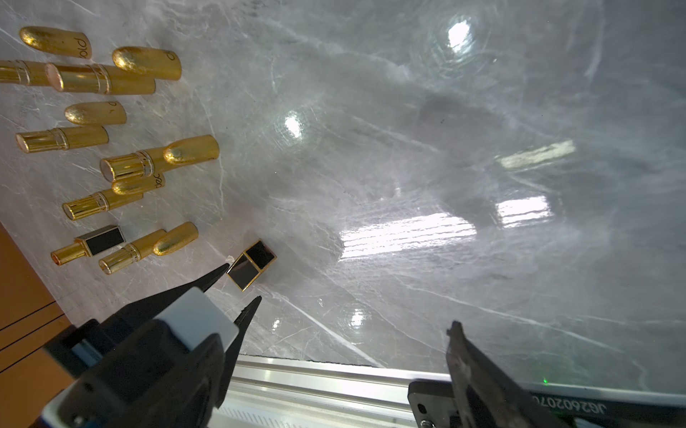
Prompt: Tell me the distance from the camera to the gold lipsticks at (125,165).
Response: 6.6 inches

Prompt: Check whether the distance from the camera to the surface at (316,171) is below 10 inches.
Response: yes

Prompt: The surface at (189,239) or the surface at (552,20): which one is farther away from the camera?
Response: the surface at (189,239)

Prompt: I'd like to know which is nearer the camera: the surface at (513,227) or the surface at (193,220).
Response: the surface at (513,227)

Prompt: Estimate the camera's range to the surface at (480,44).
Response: 4.5 inches

